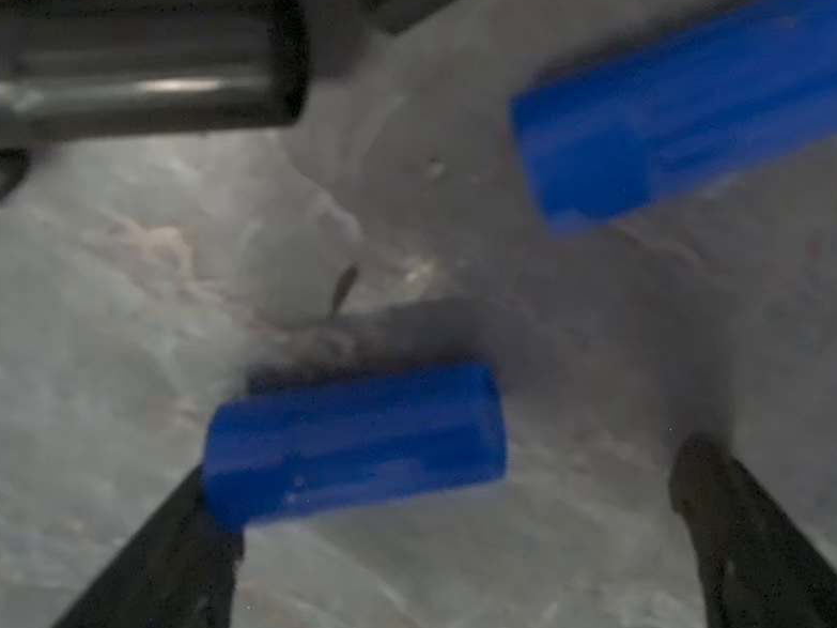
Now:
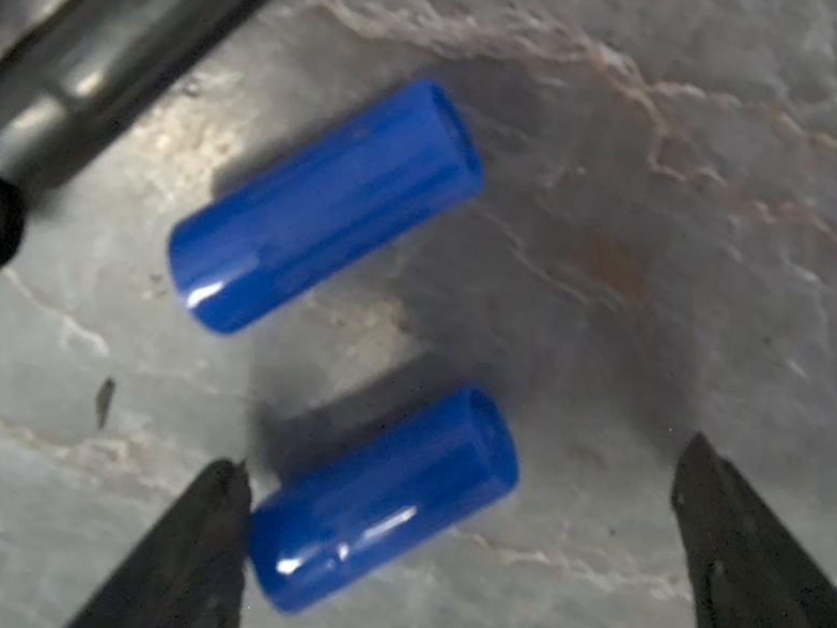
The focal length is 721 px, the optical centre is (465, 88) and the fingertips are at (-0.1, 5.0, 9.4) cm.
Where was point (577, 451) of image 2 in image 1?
out of view
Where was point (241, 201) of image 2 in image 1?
[614, 81]
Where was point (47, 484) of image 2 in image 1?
[256, 369]
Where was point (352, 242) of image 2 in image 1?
[745, 146]
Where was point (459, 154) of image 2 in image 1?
out of view
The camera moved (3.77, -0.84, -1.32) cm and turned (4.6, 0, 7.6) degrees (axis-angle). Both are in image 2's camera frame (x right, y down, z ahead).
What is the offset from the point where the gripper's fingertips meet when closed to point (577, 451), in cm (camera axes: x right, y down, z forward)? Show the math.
Match in image 1: out of view, so can't triangulate
Estimated depth ~ 10.0 cm
Right of the camera ~ 1.6 cm
Down from the camera ~ 4.7 cm
From the fingertips = (right, down, depth) - fingertips = (1.6, 4.7, 10.0) - (-0.1, 5.0, 9.4) = (1.7, -0.3, 0.6) cm
Between the fingers? maybe
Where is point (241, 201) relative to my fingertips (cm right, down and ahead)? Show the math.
Match in image 1: (614, 81)
Lens distortion: small
Corrected for the turn = (614, 81) rotated by (-4.6, 0, -7.6) degrees = (616, 119)
Disparity in x = 616 - 241 = 375 px
Pixels from centre = 616 - 465 = 151 px
Depth = (focal length * move right - pixels from centre * move ahead) / disparity = (721 * 3.77 - 151 * (-1.32)) / 375 = (2718.17 - (-199.32)) / 375 = 2917.49 / 375 = 7.8 cm
Right of the camera = (x - centre x) * depth / focal length = (241 - 465) * 7.8 / 721 = -2.4 cm
Down from the camera = (y - centre y) * depth / focal length = (201 - 88) * 7.8 / 721 = 1.2 cm
From the fingertips = (right, down, depth) - fingertips = (-2.4, 1.2, 7.8) - (-0.1, 5.0, 9.4) = (-2.3, -3.8, -1.6) cm
Between the fingers? no
